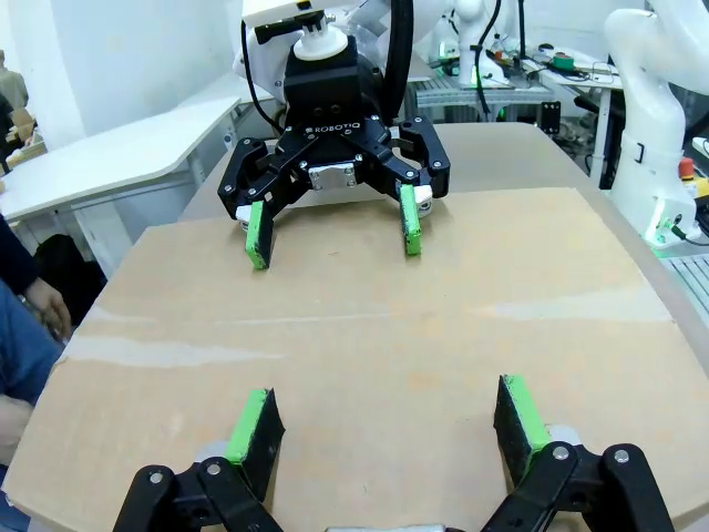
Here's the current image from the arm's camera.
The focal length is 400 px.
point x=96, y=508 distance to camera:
11.2 centimetres
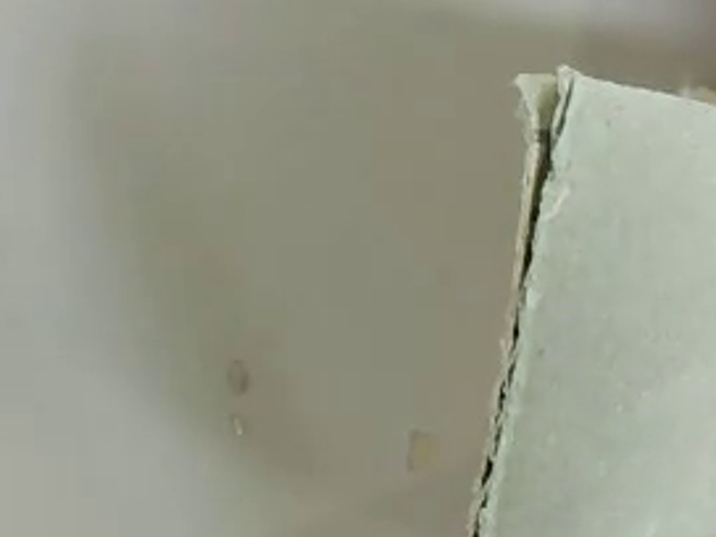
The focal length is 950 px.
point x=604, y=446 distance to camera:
11.5 centimetres
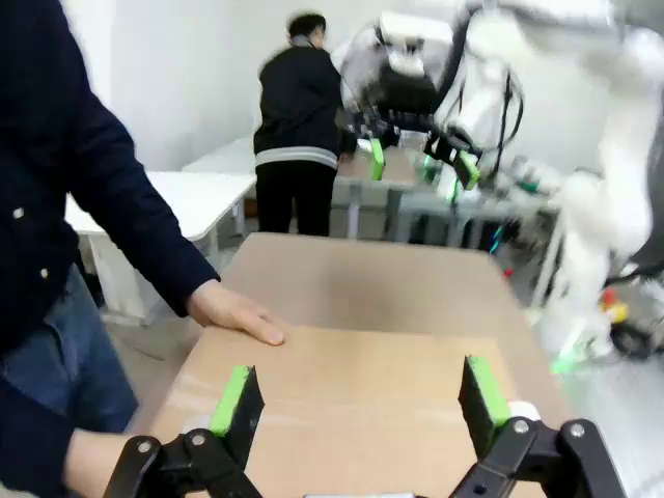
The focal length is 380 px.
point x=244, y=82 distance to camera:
284.3 centimetres
